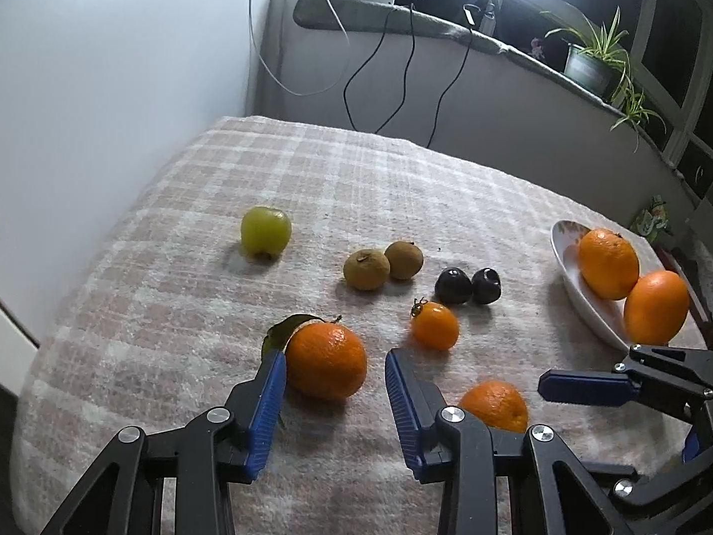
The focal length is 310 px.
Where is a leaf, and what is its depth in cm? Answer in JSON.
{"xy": [282, 332], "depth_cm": 13.1}
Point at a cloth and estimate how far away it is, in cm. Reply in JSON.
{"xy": [191, 295], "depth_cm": 16.7}
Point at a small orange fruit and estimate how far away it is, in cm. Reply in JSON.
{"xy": [435, 326], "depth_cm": 15.9}
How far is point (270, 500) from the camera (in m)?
0.102
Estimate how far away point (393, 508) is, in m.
0.106
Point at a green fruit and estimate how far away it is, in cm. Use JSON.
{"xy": [266, 231], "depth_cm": 18.5}
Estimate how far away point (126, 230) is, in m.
0.195
